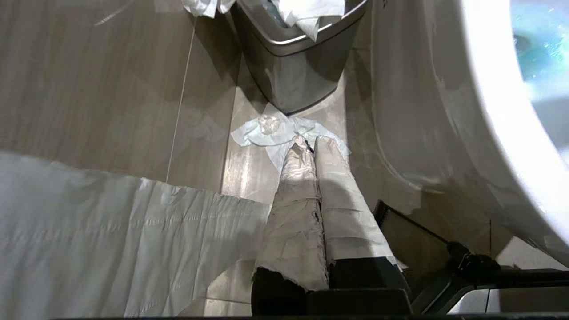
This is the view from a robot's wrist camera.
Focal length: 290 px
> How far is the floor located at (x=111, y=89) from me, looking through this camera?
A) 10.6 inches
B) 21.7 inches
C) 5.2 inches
A)
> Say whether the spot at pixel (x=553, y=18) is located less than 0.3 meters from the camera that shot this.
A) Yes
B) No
B)
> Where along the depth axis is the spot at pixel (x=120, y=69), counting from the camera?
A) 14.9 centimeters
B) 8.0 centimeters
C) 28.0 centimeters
C)
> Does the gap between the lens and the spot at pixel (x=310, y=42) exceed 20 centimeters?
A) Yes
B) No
A)
